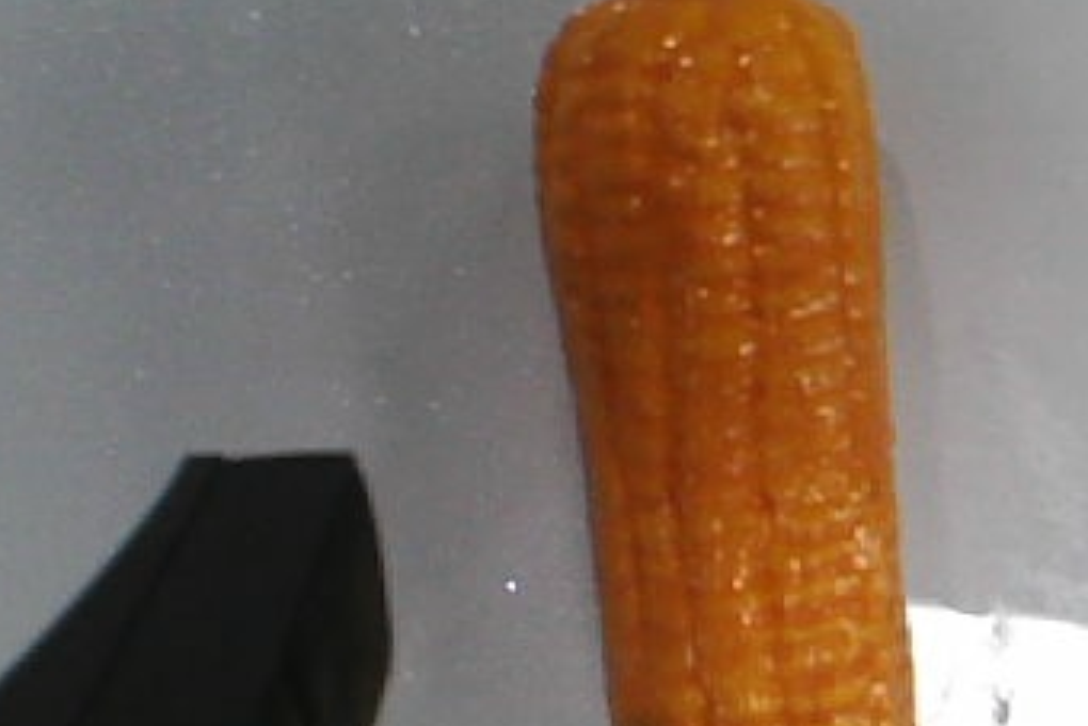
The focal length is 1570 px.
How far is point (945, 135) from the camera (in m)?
0.231
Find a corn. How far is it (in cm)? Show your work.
Location: (708, 129)
Opposite edges: (587, 459), (890, 439)
Span in pixels = √((890 - 587)² + (459 - 439)²) = 304 px
Physical span ≈ 3.7 cm
Distance from the camera = focal length × physical span / span in pixels = 1570 × 3.7 / 304 = 19.1 cm
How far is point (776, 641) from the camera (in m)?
0.182
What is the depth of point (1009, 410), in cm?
23.0
